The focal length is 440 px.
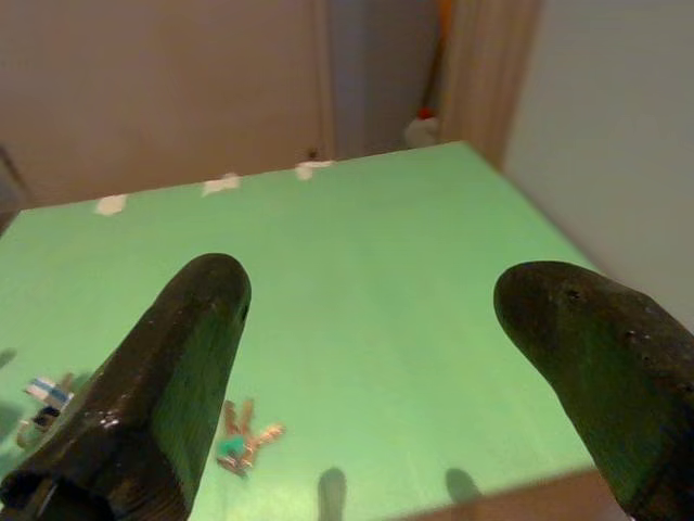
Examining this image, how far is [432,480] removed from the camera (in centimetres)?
26.2

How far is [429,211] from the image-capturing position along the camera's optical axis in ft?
1.58

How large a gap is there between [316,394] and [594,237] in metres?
0.29

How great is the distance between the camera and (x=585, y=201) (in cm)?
41.2

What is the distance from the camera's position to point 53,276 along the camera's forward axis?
17.20 inches

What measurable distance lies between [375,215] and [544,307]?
0.40m

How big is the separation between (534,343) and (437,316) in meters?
0.28

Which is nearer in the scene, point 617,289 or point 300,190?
point 617,289

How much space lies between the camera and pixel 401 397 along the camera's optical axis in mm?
304

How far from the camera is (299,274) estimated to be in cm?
41.2

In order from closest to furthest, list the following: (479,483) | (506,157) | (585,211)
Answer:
(479,483) < (585,211) < (506,157)

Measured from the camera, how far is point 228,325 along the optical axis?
84 millimetres

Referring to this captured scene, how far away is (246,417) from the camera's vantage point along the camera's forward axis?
0.29 metres

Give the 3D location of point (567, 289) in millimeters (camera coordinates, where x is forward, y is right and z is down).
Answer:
(80, 40, 6)

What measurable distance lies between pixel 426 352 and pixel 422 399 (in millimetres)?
41

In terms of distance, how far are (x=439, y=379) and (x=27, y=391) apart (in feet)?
0.93

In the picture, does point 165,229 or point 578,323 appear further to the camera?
point 165,229

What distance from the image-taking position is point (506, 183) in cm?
51.6

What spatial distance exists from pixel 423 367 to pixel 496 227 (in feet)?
0.65

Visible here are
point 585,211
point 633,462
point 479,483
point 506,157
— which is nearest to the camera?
point 633,462

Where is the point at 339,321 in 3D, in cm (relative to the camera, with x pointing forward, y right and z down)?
(36.2, -0.6, 5.4)

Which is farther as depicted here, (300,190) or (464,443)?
(300,190)

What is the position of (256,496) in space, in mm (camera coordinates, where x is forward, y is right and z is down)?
(257, -53, 140)
